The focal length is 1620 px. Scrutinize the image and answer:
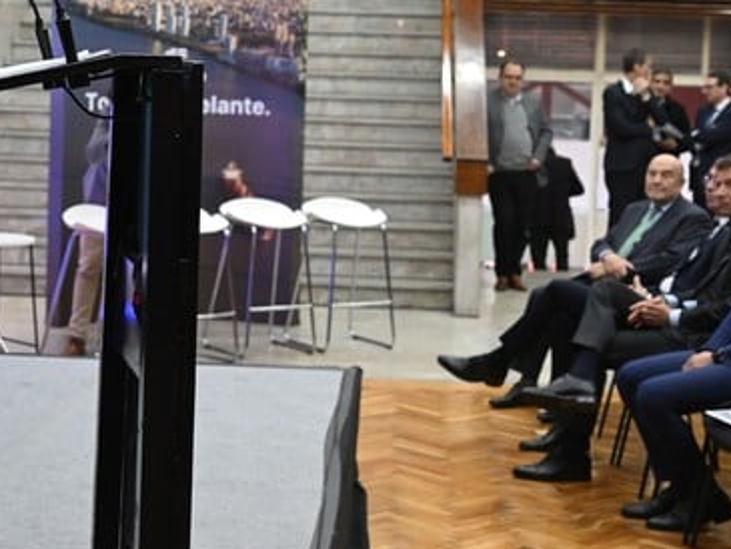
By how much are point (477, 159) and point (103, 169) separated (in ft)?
8.58

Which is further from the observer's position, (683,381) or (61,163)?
(61,163)

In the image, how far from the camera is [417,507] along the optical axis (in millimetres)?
5482

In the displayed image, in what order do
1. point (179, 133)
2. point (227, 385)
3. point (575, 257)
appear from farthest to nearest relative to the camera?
point (575, 257) > point (227, 385) > point (179, 133)

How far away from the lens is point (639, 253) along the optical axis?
7138 millimetres

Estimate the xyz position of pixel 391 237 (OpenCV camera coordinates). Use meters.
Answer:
(0.16, -0.23, 10.05)

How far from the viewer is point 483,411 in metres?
7.12

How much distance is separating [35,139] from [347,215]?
2489 mm

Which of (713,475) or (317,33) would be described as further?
(317,33)

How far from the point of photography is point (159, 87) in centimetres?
216

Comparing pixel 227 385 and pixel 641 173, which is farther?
pixel 641 173

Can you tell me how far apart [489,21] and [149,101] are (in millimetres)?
13007

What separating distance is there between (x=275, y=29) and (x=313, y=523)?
452 cm

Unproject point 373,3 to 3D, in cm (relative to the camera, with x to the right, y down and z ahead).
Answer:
(6, -191, 1128)

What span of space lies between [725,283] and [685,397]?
946mm

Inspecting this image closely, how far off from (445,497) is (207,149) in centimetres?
276

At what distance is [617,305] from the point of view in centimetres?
658

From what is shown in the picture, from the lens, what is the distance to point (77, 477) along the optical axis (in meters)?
3.91

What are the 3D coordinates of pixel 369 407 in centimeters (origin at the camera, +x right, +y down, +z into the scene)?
(2, 58, 705)

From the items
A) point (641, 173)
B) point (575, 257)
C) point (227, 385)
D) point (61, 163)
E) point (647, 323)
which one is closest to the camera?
point (227, 385)

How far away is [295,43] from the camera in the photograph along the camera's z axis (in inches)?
306

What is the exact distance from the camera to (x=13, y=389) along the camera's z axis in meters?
4.90

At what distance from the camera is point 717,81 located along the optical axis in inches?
420
